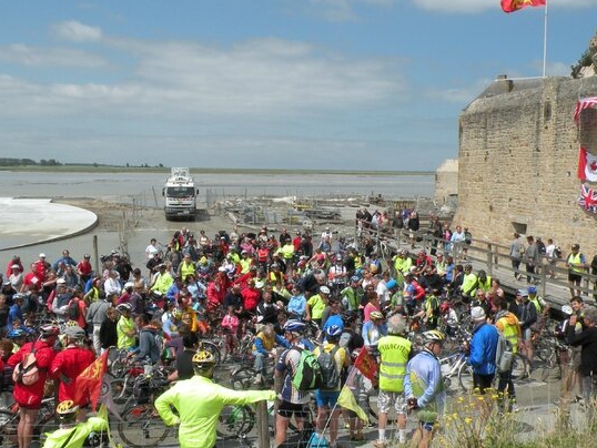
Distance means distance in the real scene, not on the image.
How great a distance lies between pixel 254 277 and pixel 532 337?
5754 millimetres

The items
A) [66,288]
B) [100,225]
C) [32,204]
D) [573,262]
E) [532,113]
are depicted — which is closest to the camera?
[66,288]

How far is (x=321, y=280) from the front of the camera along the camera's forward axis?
14.0 m

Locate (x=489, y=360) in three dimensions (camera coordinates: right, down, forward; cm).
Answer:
(237, 170, 783)

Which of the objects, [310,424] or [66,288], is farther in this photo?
[66,288]

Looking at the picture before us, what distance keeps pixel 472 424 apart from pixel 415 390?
1.83 m

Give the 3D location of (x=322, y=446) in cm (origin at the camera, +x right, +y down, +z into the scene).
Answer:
(20, 183, 523)

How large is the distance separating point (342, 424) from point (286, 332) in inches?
53.4

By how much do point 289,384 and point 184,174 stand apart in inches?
1471

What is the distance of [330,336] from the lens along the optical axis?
8.33 m

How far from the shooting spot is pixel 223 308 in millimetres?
12051

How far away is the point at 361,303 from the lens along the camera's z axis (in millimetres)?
12467

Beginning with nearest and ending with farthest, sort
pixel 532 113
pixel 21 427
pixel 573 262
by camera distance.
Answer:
1. pixel 21 427
2. pixel 573 262
3. pixel 532 113

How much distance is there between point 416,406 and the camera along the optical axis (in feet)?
22.0

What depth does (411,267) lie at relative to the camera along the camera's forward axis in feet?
49.8

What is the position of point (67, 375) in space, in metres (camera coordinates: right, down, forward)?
(-2.37, 1.55, 6.53)

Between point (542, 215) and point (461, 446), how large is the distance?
613 inches

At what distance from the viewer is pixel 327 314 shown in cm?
1040

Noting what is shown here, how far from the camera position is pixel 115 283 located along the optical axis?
13360mm

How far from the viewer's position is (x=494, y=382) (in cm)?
829

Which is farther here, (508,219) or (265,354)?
(508,219)

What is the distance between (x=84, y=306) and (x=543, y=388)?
771 cm

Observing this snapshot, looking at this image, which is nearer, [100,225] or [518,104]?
[518,104]
